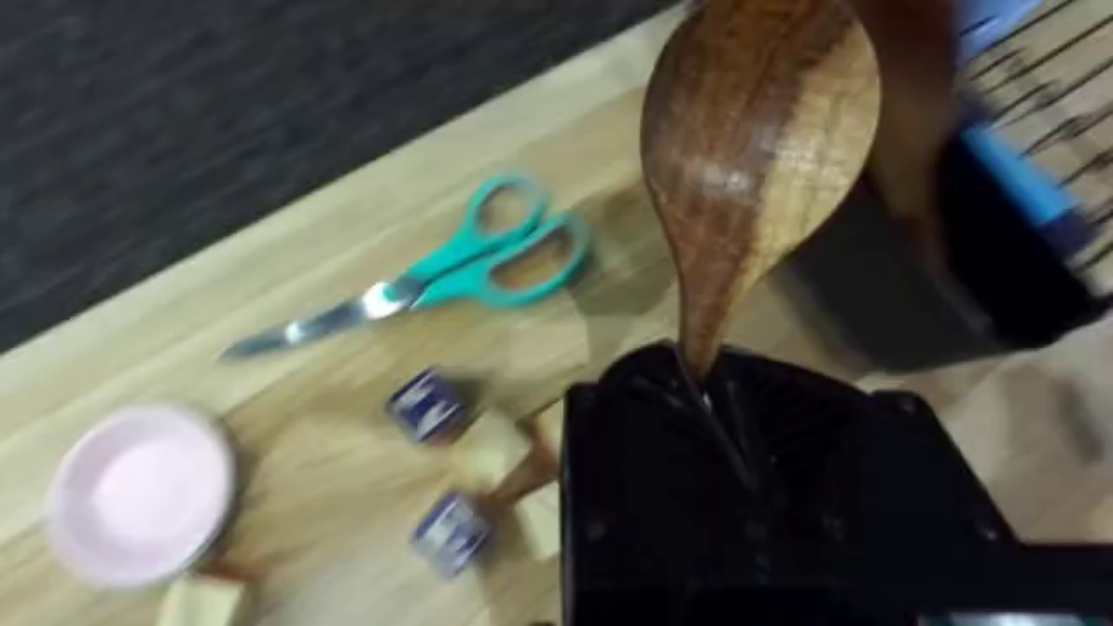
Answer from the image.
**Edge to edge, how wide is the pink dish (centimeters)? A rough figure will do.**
8 centimetres

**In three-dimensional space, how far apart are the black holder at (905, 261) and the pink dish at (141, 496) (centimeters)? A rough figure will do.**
37 centimetres

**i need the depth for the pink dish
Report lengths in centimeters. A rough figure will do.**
31 centimetres

